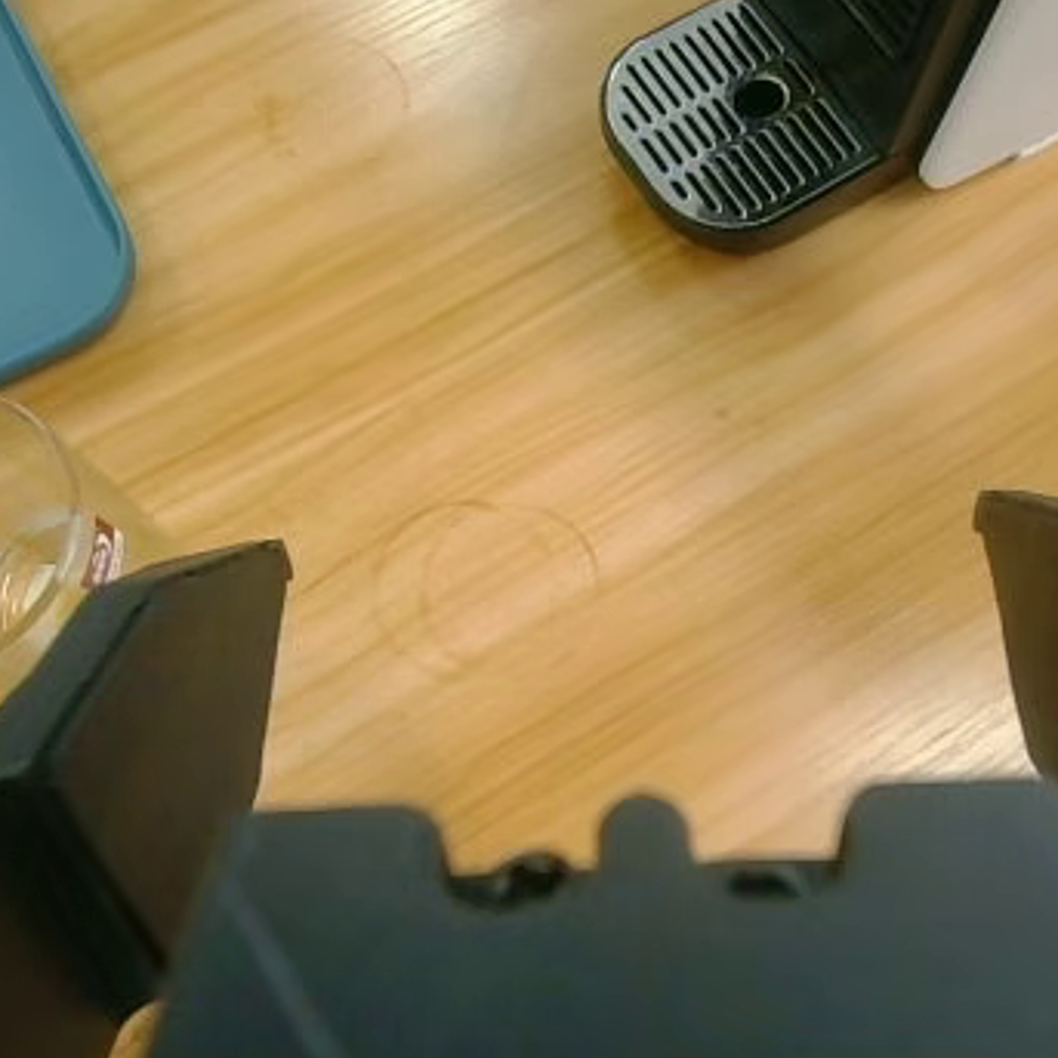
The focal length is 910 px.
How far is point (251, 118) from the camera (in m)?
0.34
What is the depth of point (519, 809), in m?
0.29
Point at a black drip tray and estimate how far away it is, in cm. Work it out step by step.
Position in the image: (726, 121)
Opposite edges: (657, 32), (791, 210)
Apparent size = √((791 − 657)² + (210 − 32)²) = 223 px
Real size ≈ 8.2 cm
Depth = focal length × real size ÷ apparent size = 910 × 8.2 ÷ 223 = 33.5 cm
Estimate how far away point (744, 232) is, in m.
0.32
